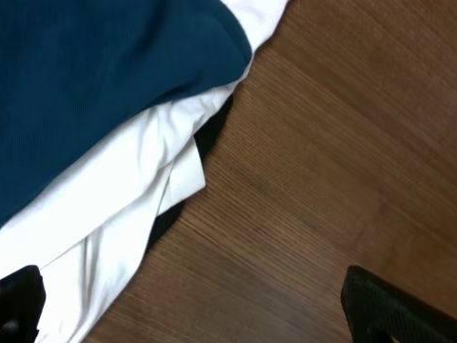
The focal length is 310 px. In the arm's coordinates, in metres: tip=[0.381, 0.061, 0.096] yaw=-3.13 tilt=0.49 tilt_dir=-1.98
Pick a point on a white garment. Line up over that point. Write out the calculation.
White garment: pixel (77, 233)
Where the gripper would land: (158, 223)
Gap right in the image ≈ -0.046 m
Gap up in the image ≈ 0.000 m
Image right, in the arm's axes = (cos(yaw), sin(yaw)) = (cos(-3.13), sin(-3.13)) = (-1.000, -0.012)
Image up, in the arm's axes = (-sin(yaw), cos(yaw)) = (0.012, -1.000)
Move = gap right × image right + gap up × image up = -0.046 × (-1.000, -0.012) + 0.000 × (0.012, -1.000) = (0.046, 0.001) m
Goal = tip + move = (0.381, 0.061) + (0.046, 0.001) = (0.427, 0.062) m
Distance to move = √(0.046² + 0.001²) = 0.046 m
Lined up before the move (within 0.02 m)? 0.046 ≥ 0.02, so no
